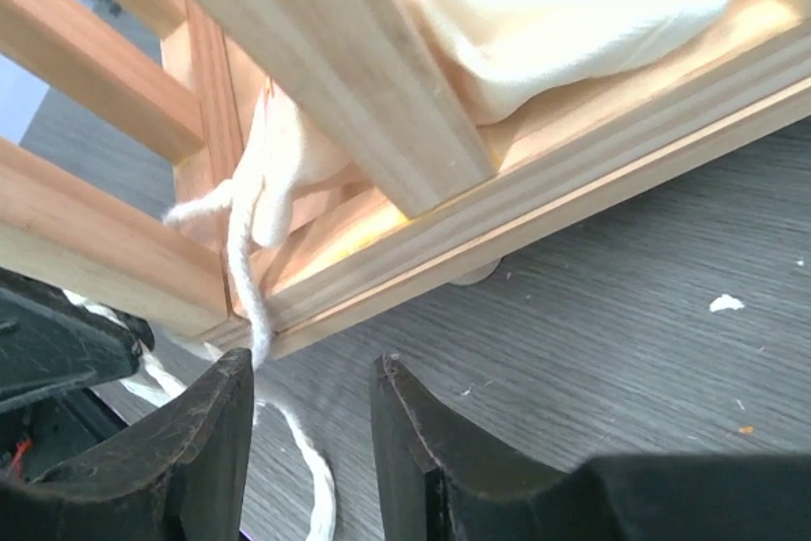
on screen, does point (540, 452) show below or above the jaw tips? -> Below.
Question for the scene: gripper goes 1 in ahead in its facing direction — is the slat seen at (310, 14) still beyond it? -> No.
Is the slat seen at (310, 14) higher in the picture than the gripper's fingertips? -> Yes.
